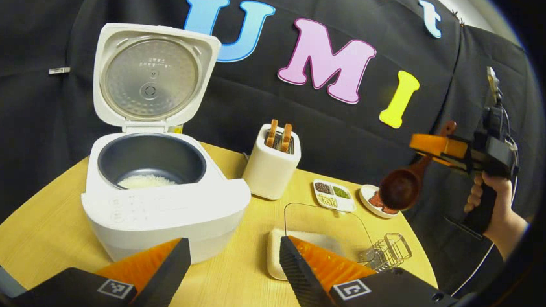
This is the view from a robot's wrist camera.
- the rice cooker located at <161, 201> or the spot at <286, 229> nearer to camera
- the rice cooker located at <161, 201>
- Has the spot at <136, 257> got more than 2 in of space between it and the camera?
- yes
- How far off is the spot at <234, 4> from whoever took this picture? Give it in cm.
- 55.1 cm
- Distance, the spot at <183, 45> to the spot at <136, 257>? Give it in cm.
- 38.5 cm
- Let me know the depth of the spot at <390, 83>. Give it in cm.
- 74.9 cm
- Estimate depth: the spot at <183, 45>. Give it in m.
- 0.310 m
